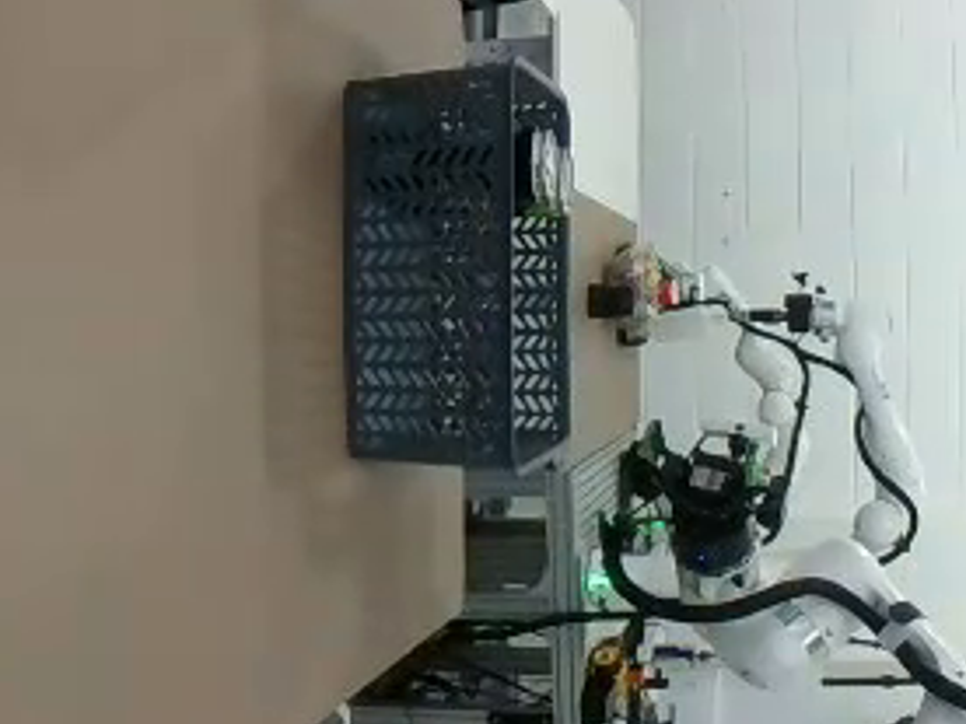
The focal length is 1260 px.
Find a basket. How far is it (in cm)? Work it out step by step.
Location: (453, 159)
Opposite edges: (456, 71), (456, 463)
Size in pixels = 463 - 71 = 392 px
Actual size: about 27.7 cm
Depth = focal length * actual size / size in pixels = 1260 * 27.7 / 392 = 89.0 cm
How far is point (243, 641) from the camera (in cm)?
72.9
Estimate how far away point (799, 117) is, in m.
4.24
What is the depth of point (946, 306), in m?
4.21
